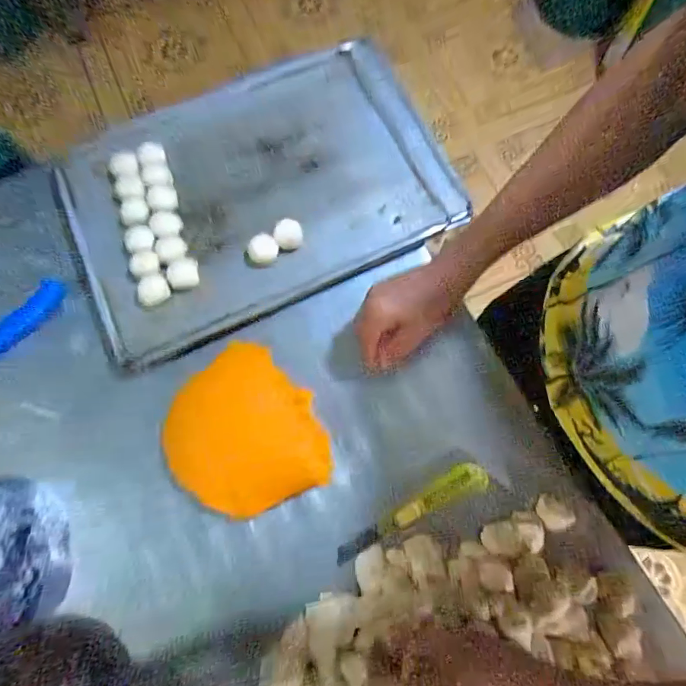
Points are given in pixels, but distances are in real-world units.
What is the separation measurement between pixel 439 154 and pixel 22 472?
0.655m

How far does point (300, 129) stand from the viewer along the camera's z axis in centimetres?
60.2

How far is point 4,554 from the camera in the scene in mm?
479

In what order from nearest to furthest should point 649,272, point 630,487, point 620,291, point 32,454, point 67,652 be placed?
point 649,272
point 620,291
point 630,487
point 67,652
point 32,454

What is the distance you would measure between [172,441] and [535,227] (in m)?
0.444

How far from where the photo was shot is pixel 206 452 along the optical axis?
0.492 m

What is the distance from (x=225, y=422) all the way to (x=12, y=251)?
1.217 ft

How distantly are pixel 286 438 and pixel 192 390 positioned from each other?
121 mm

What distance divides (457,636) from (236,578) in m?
0.253

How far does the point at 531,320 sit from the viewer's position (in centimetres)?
53.5

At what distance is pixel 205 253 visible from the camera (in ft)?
1.835

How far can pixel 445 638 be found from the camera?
408mm

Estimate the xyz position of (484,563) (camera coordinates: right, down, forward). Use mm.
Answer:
(148, 229, 450)

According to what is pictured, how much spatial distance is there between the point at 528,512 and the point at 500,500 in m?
0.031

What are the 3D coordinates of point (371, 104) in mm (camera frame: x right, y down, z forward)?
(41, -341, 609)

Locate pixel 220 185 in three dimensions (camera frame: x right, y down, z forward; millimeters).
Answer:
(-165, -214, 591)

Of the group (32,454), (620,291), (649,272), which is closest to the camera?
(649,272)

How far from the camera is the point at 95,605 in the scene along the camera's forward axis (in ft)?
1.600

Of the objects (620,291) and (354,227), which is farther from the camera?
(354,227)

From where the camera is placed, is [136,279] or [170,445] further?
[136,279]

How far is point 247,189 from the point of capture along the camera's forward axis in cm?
58.7

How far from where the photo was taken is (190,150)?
59.0cm

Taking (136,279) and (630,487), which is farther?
(136,279)
